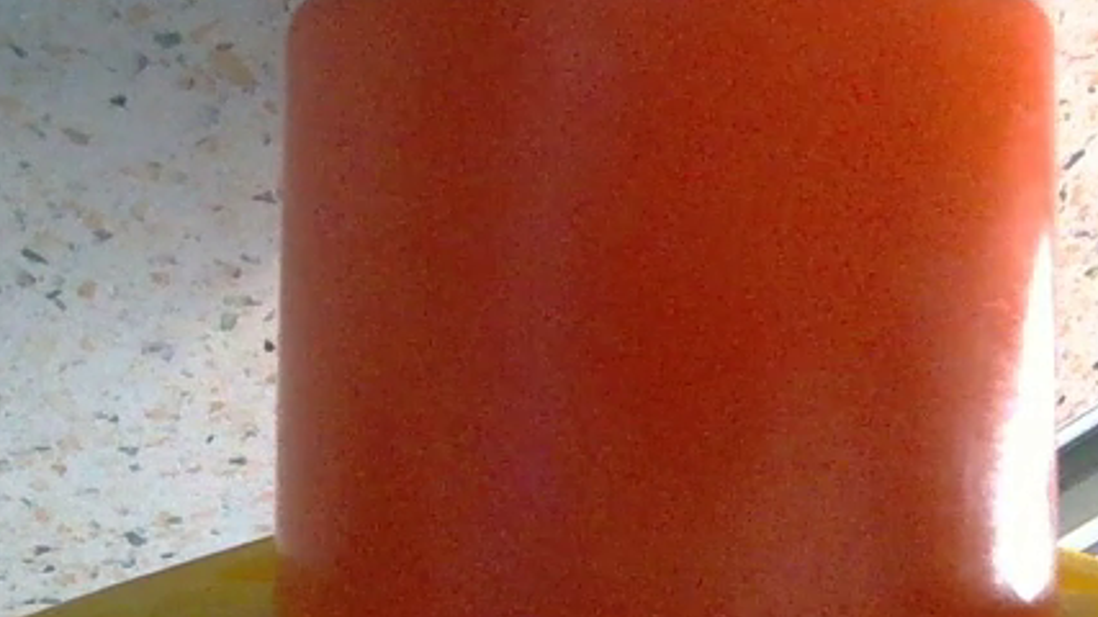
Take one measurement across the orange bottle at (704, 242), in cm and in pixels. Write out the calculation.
Physical span ≈ 5.4 cm
Opposite edges: (284, 242), (1047, 242)
Span in pixels = 1047 - 284 = 763 px
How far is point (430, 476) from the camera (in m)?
0.061
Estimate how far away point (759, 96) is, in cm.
6.0
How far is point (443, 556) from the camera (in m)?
0.061
